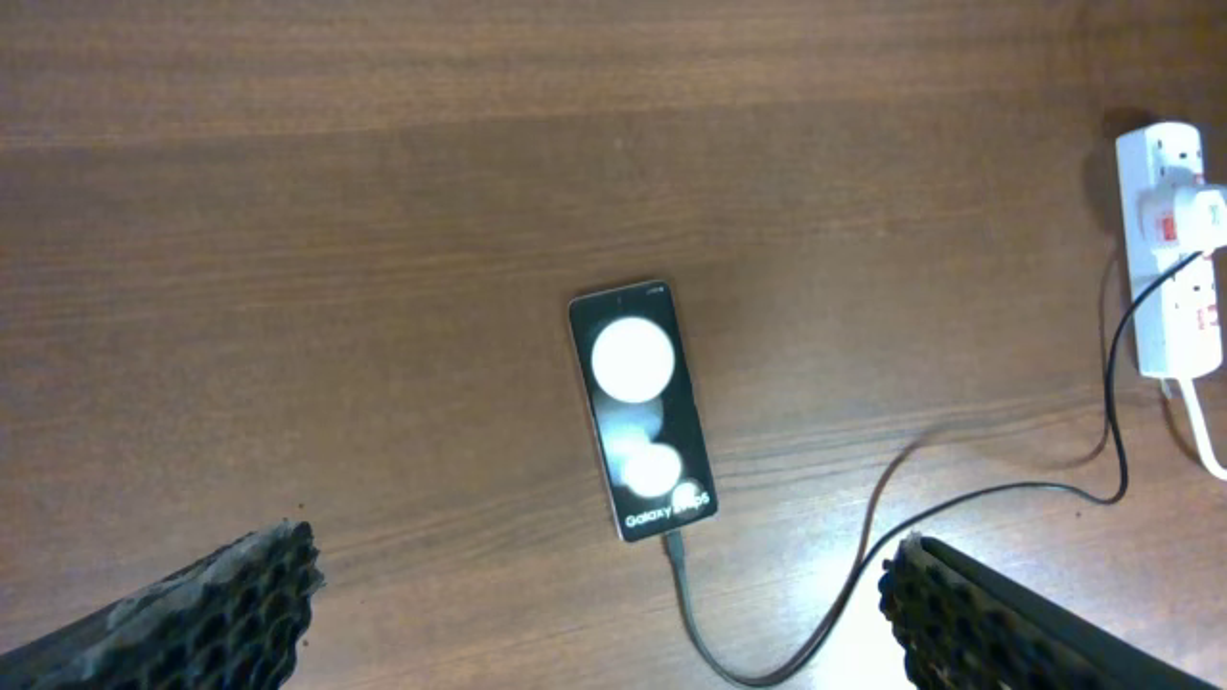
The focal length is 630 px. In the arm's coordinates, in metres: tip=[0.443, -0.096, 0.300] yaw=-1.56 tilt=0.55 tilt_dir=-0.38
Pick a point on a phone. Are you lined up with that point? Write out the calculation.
Phone: at (624, 317)
Spot straight below the gripper: (499, 422)
Offset right in the picture ≈ 0.079 m
Offset up in the picture ≈ 0.068 m
Picture right, in the arm's axes = (cos(yaw), sin(yaw)) = (cos(-1.56), sin(-1.56)) = (0.011, -1.000)
Picture up, in the arm's axes = (-sin(yaw), cos(yaw)) = (1.000, 0.011)
Move = offset right · picture right + offset up · picture up = 0.079 · (0.011, -1.000) + 0.068 · (1.000, 0.011) = (0.069, -0.078) m
New position = tip + move = (0.443, -0.096) + (0.069, -0.078) = (0.512, -0.174) m
Distance to move = √(0.069² + (-0.078)²) = 0.104 m
Lined up (within 0.02 m)? 0.104 ≥ 0.02, so no
